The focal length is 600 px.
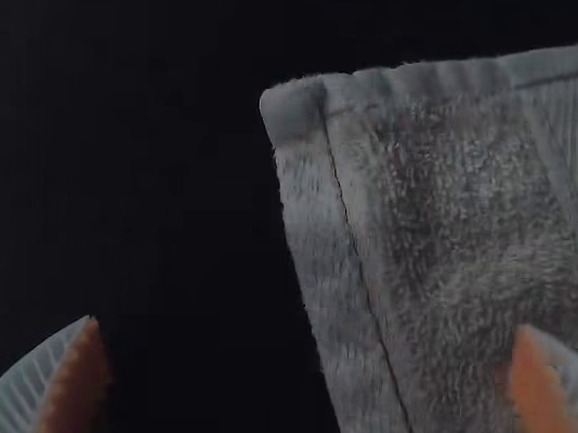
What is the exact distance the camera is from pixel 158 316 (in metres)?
0.130

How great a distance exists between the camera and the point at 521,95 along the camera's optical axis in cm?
14.3

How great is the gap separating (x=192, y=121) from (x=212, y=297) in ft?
0.146

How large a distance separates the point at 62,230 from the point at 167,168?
3.1 cm

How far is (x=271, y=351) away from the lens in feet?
0.418

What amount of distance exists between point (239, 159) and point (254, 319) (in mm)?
38

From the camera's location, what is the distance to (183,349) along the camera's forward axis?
0.128 m

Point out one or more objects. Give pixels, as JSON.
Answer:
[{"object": "towel", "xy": [459, 239]}]

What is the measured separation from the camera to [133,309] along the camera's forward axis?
0.429 feet

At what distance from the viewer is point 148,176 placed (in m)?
0.141

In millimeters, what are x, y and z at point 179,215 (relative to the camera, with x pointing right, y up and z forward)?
(-26, 0, 138)

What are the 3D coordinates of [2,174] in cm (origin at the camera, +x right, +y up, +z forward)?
(-7.7, 1.2, 14.3)

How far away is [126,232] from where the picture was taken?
13.7 centimetres

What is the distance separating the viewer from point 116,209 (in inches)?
5.46
